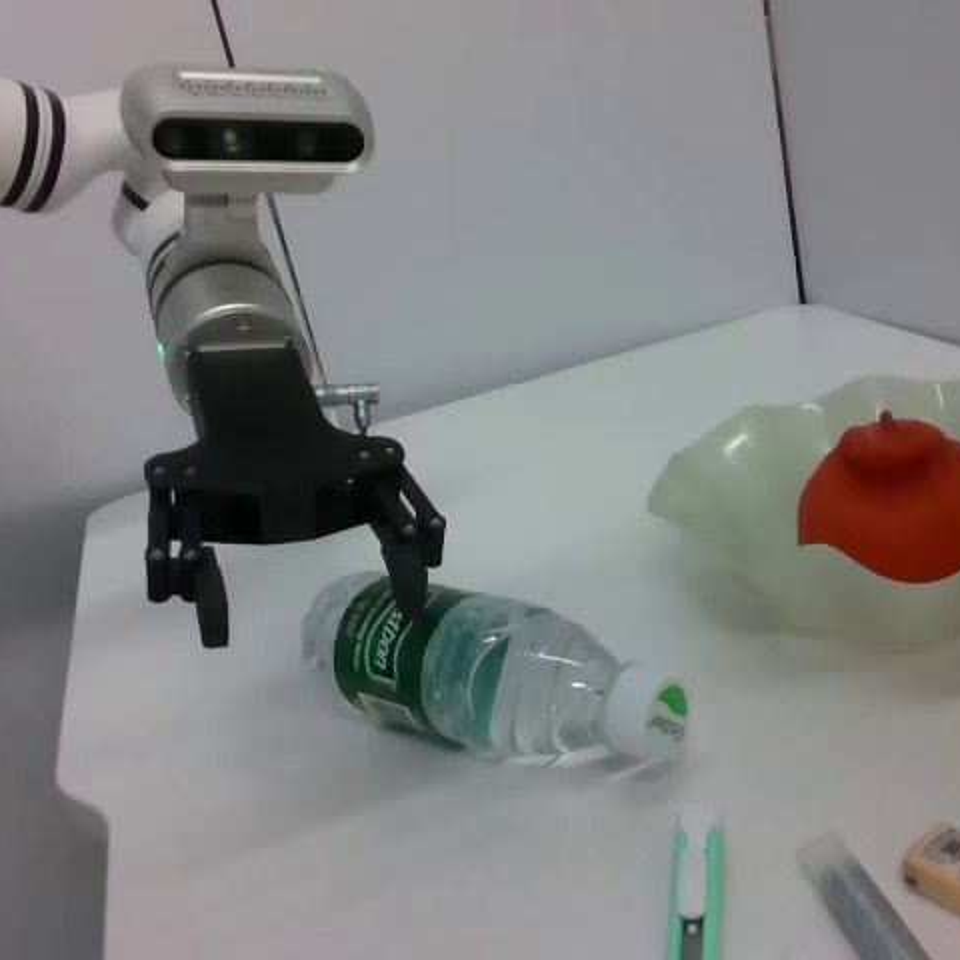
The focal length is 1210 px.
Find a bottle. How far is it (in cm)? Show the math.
Position in the image: (483, 681)
Endpoints: (478, 754), (512, 600)
Size in pixels = √((512 - 478)² + (754 - 600)²) = 158 px
True size ≈ 6.1 cm
Distance from the camera = focal length × true size / size in pixels = 1210 × 6.1 / 158 = 46.7 cm
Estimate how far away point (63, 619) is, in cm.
92.1
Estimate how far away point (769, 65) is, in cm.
95.8
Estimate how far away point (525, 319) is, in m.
0.98
